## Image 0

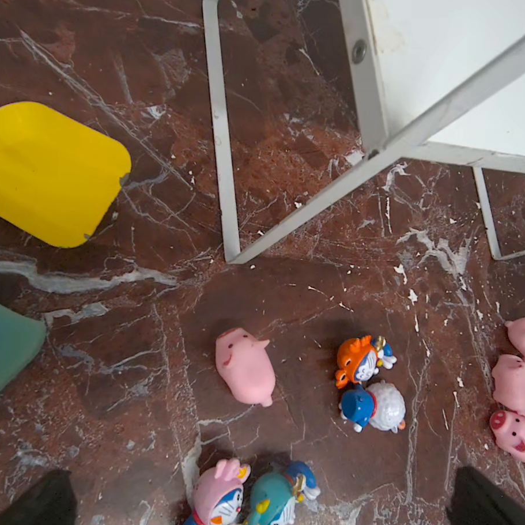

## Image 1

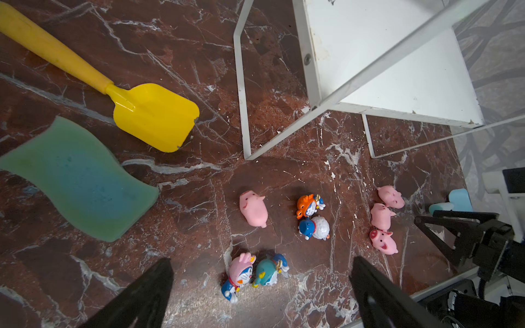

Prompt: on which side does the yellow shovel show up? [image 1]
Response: left

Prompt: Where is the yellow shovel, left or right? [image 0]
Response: left

